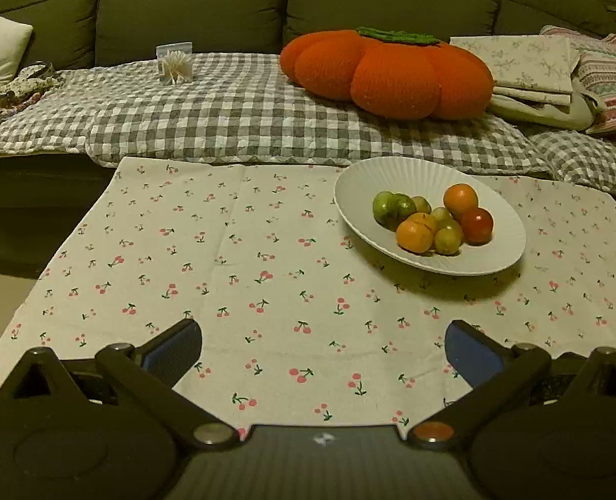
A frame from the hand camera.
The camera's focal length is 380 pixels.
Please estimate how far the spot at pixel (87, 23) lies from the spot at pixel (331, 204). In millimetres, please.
I get 1010 mm.

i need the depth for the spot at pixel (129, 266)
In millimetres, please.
Roughly 338 mm.

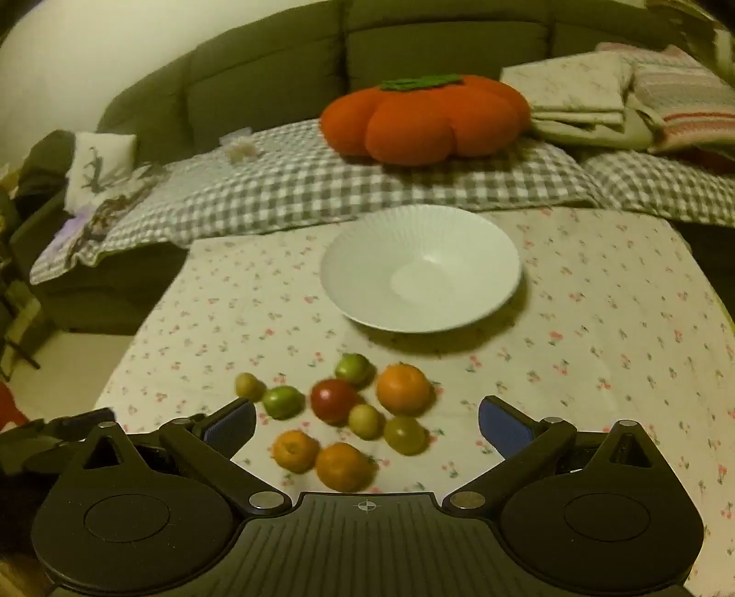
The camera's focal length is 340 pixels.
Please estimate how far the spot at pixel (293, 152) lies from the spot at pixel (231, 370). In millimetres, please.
I get 428 mm.

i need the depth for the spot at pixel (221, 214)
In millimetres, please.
Roughly 497 mm.

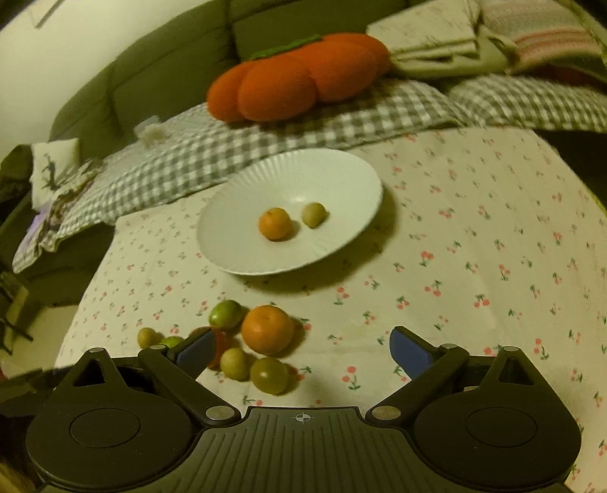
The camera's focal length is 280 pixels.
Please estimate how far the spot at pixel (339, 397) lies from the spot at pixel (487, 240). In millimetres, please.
I get 197 mm.

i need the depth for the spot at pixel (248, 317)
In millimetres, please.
Roughly 226 mm.

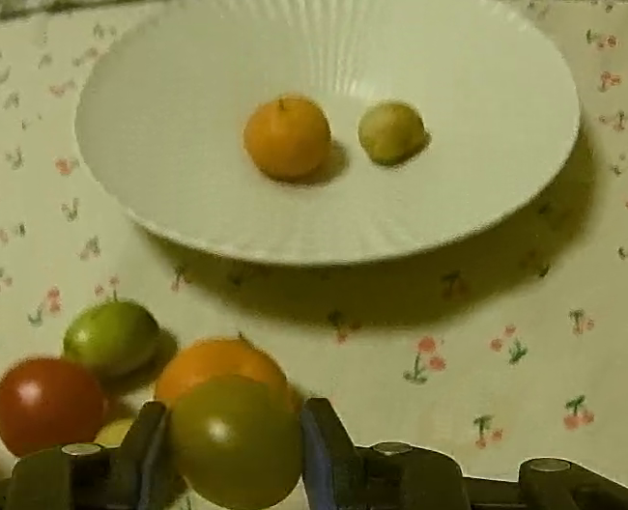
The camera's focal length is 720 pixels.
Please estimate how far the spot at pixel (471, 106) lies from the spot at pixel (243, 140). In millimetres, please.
I get 103 mm.

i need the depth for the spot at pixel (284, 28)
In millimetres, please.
Roughly 354 mm.

